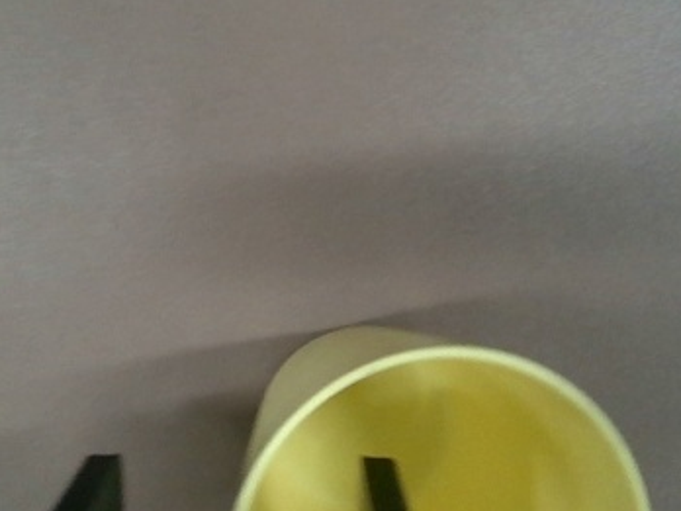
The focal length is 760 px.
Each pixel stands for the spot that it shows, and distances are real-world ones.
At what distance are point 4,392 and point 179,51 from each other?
0.337ft

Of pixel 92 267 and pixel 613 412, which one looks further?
pixel 613 412

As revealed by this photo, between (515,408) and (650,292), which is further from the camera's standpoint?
(650,292)

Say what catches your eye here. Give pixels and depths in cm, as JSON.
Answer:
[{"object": "cup", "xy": [496, 447], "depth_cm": 19.4}]

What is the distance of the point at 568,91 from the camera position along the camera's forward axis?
0.703 feet

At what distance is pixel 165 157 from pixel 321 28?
0.055 m

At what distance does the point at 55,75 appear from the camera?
194 mm

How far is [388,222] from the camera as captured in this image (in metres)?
0.210

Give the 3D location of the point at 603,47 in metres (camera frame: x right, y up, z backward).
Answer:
(0.073, 0.058, -0.215)

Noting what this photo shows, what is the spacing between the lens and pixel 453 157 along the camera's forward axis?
0.211 m

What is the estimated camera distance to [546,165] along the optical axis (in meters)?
0.215

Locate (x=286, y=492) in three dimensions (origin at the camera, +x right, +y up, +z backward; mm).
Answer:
(-14, -62, -199)

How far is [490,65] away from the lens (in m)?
0.211

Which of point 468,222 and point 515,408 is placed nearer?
point 515,408

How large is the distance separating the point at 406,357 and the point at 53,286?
0.103m

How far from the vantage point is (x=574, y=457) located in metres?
0.163

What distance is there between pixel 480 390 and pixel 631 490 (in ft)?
0.187

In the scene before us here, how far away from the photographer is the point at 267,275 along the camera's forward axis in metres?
0.207
